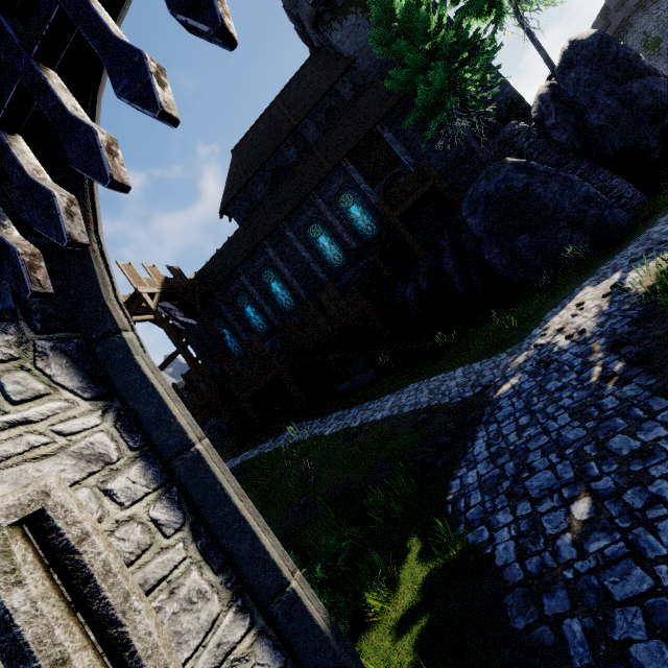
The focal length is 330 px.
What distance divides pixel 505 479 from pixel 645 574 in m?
2.39

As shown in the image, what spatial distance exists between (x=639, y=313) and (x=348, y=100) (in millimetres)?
25086

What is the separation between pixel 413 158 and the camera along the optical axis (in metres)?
21.2

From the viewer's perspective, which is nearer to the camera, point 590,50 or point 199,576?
point 199,576

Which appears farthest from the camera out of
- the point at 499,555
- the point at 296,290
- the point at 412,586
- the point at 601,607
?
the point at 296,290

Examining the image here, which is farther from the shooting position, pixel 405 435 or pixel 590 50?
pixel 590 50

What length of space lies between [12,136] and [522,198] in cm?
1780

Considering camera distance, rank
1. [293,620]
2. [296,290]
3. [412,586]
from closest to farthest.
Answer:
1. [293,620]
2. [412,586]
3. [296,290]

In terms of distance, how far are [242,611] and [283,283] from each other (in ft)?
77.5

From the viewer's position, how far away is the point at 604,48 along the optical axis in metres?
16.0

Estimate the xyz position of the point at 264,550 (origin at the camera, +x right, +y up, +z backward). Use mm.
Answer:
(-560, -1748, -2695)

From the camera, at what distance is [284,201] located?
80.6ft

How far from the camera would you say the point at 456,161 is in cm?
2058

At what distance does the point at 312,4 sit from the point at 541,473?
108 feet

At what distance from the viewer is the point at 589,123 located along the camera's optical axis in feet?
54.3

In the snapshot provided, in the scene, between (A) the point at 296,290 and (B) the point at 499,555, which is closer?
(B) the point at 499,555

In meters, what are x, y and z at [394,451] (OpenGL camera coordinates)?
(1.61, -3.16, -8.98)

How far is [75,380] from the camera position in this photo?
2.61m

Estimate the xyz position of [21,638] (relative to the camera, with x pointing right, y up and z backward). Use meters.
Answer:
(-1.50, -1.46, -1.60)

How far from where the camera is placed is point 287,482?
11.6m

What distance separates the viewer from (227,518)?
8.83 ft

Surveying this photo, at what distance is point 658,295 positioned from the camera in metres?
6.78

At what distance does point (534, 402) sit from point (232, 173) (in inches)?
1220
